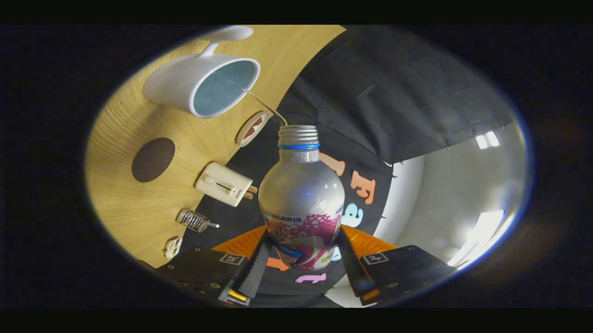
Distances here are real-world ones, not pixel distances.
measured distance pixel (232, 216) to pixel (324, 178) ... 83.9 centimetres
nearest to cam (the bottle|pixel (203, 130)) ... the bottle
